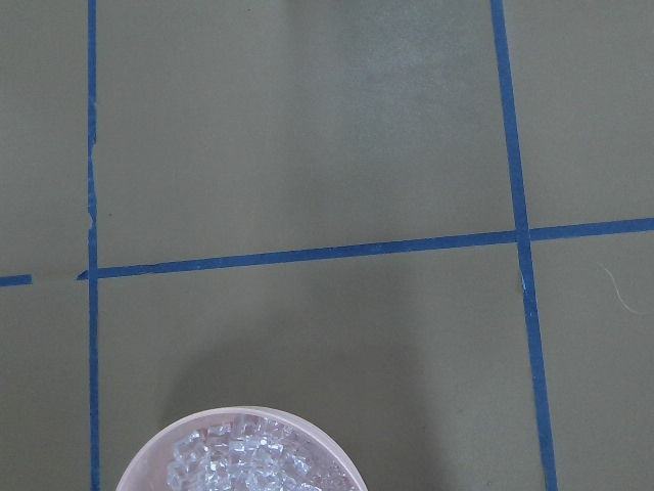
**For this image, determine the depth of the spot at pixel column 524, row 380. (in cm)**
38.0

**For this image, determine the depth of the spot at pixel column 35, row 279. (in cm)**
48.4

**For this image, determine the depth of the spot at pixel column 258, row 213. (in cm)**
44.1

